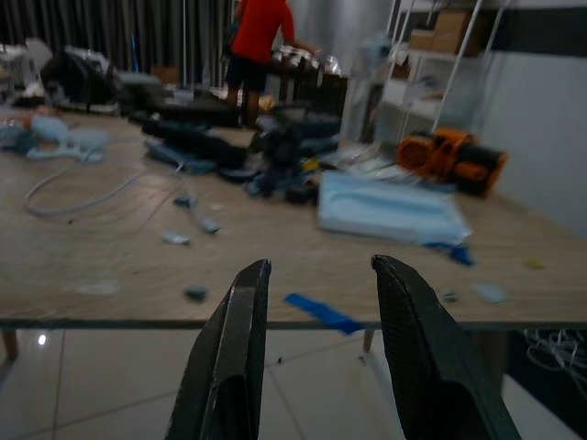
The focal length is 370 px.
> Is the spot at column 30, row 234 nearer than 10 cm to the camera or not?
no
